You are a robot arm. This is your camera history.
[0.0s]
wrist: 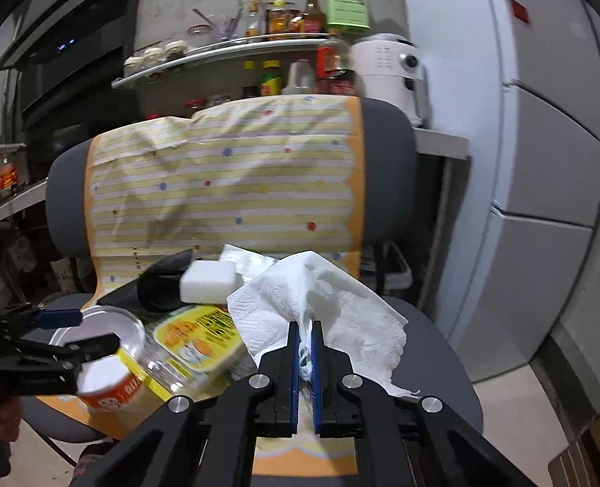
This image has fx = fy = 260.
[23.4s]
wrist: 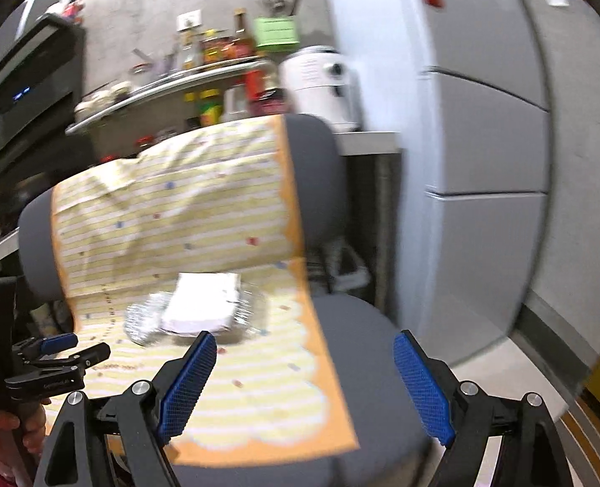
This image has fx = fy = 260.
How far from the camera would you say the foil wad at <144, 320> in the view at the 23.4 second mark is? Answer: Roughly 40.0 centimeters.
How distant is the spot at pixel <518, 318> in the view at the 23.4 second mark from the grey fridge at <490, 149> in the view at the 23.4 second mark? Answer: Somewhere around 75.6 centimeters.
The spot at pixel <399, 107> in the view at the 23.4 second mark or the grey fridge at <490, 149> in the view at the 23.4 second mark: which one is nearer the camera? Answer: The grey fridge at <490, 149> in the view at the 23.4 second mark is closest.
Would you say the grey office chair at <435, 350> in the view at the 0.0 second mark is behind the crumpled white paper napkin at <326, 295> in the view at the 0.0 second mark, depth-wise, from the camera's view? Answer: yes
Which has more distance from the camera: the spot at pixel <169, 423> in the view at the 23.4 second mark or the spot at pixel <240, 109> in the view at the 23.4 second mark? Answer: That would be the spot at pixel <240, 109> in the view at the 23.4 second mark.
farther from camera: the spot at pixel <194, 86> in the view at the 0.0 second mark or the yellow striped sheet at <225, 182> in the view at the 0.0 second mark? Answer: Looks like the spot at pixel <194, 86> in the view at the 0.0 second mark.
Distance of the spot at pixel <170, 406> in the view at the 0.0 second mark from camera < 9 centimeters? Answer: yes
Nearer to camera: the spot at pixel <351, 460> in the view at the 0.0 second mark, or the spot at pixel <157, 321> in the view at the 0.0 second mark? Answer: It's the spot at pixel <351, 460> in the view at the 0.0 second mark.
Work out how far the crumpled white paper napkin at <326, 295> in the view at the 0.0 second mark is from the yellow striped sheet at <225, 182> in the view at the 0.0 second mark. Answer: Estimated: 34.1 centimeters.
